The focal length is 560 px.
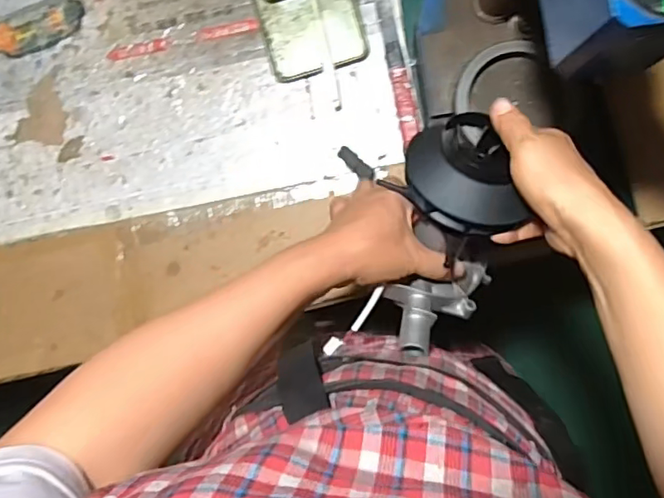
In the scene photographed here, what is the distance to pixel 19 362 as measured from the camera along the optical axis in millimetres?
715

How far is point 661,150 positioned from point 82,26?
0.715 m

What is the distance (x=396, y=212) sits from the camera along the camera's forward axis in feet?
1.464

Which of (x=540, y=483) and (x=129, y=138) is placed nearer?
(x=540, y=483)

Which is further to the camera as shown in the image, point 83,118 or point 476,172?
point 83,118

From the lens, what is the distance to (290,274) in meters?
0.406

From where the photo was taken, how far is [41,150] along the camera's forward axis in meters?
0.705

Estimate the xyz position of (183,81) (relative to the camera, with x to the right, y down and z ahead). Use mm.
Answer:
(-178, -206, 677)

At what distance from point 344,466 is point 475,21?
0.498 m

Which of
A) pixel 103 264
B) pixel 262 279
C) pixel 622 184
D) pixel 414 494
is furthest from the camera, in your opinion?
pixel 103 264

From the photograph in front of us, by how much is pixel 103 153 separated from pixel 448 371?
503mm

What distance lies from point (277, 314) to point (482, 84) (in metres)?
0.355

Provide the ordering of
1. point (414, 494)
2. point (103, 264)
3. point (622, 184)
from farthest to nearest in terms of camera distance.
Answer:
point (103, 264)
point (622, 184)
point (414, 494)

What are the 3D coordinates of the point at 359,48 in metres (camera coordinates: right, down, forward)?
(0.035, -0.242, 0.654)

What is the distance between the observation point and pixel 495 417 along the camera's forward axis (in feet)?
1.261

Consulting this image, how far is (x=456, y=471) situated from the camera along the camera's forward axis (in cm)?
26.2

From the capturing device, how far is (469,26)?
1.935 ft

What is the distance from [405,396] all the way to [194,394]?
13.4 cm

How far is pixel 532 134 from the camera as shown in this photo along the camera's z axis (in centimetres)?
38.6

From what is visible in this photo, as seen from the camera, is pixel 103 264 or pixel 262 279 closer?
pixel 262 279

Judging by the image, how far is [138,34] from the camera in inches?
26.91

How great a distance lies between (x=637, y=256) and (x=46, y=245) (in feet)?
2.140

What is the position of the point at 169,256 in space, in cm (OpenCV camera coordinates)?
(-19.0, 0.6, 67.9)
